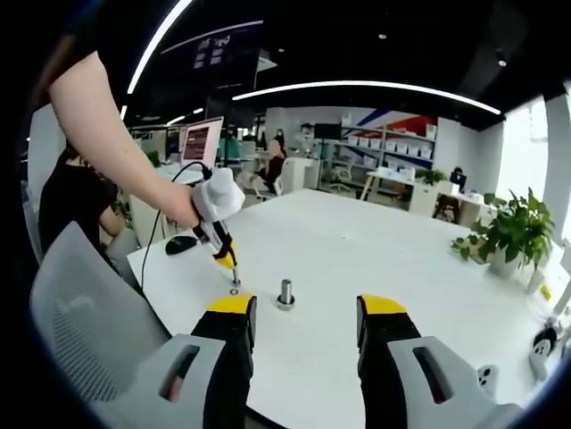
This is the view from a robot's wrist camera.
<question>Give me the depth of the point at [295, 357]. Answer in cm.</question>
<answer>23.7</answer>
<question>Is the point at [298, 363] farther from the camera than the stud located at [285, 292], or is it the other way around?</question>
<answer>stud located at [285, 292]</answer>
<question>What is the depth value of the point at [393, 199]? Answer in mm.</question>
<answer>3953</answer>
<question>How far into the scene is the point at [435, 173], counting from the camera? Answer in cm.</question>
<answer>254.8</answer>
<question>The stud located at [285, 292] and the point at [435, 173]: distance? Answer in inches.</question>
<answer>130.4</answer>
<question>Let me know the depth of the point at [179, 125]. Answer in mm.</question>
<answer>3942</answer>
